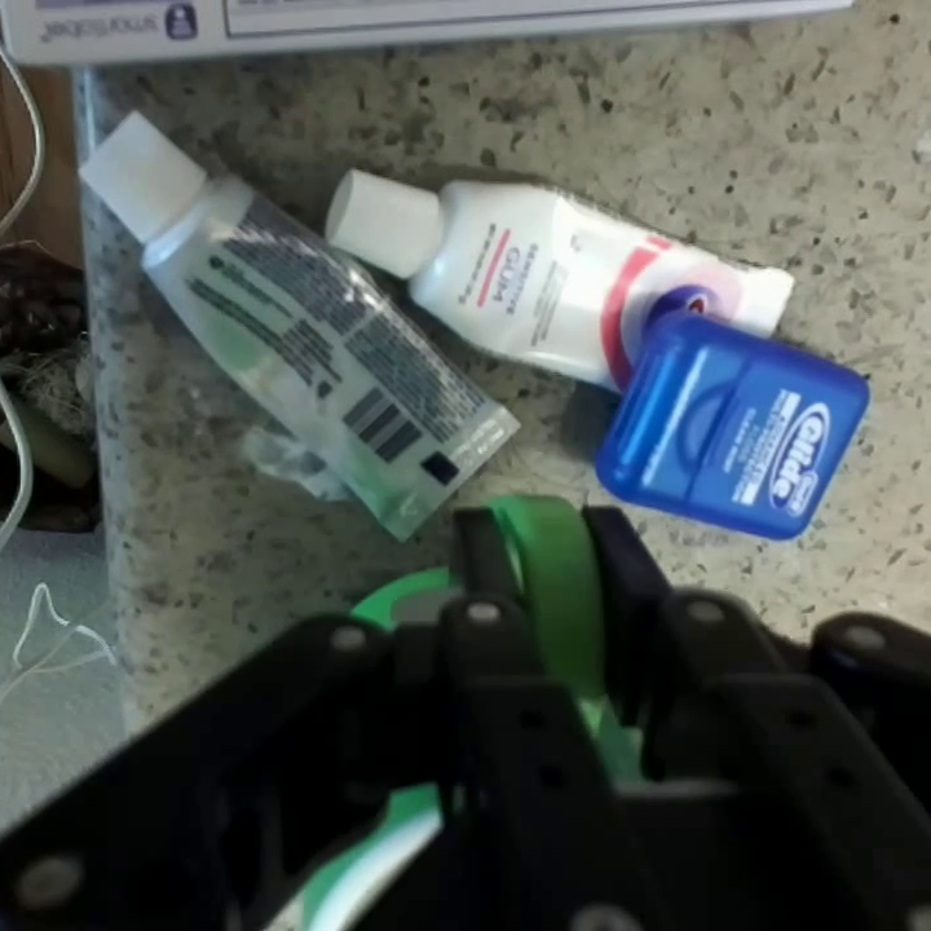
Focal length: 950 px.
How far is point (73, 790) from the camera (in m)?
0.094
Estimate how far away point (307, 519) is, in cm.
21.3
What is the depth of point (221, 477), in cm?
20.8
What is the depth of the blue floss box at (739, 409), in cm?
19.4
